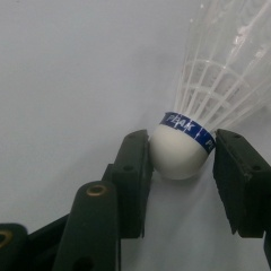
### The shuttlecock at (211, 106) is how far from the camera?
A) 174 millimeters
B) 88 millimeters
B

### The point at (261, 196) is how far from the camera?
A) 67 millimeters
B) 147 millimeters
A

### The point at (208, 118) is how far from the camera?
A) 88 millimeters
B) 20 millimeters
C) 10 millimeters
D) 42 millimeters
A

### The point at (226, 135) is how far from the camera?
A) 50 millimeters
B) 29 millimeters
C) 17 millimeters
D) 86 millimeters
D

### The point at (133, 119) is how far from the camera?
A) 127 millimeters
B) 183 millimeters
A

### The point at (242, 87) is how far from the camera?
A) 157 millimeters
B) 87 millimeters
B

